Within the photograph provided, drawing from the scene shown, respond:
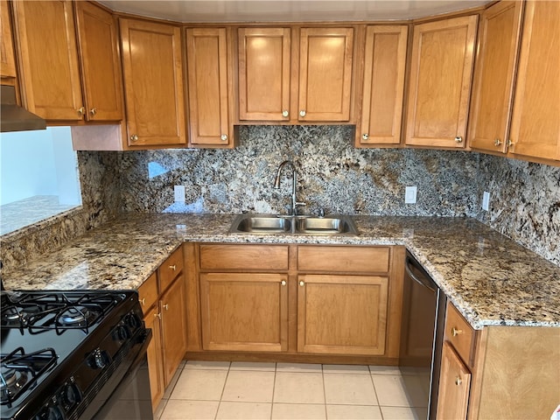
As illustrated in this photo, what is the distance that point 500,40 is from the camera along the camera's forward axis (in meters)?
1.93

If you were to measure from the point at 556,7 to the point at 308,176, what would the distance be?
171 cm

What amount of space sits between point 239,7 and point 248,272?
1520 mm

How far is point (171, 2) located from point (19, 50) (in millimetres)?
879

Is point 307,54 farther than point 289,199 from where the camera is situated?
No

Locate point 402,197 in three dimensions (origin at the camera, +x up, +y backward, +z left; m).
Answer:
(0.09, -2.89, -0.87)

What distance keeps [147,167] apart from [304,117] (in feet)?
4.01

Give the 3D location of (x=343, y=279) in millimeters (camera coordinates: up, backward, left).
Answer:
(-428, -2480, -390)

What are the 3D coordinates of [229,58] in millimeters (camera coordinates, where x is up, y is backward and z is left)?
(939, -2494, 311)

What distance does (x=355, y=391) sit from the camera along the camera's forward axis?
95.2 inches

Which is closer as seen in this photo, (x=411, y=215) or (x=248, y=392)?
(x=248, y=392)

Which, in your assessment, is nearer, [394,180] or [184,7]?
[184,7]

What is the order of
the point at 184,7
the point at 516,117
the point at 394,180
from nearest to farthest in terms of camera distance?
the point at 516,117, the point at 184,7, the point at 394,180

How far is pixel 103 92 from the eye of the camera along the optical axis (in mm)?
2105

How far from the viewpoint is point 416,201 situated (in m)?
2.89

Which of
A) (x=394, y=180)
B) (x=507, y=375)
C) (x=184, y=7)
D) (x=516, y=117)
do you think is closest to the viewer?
(x=507, y=375)

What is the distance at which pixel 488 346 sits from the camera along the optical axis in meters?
1.42

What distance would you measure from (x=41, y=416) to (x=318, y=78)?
7.11 feet

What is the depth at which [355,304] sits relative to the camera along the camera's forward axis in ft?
8.23

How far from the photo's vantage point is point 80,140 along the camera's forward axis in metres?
2.34

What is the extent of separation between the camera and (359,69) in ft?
8.12

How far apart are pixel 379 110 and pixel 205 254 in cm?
140

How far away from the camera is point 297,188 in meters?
2.93
